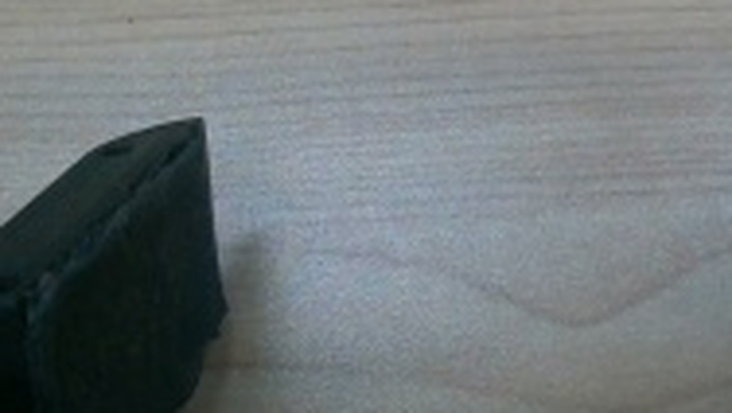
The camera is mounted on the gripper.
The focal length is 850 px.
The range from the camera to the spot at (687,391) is 109 millimeters.
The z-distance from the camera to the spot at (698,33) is 128 millimeters.
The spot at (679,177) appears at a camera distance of 120 millimeters.
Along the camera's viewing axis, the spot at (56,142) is 130 millimeters out.
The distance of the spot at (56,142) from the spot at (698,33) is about 99 millimeters.
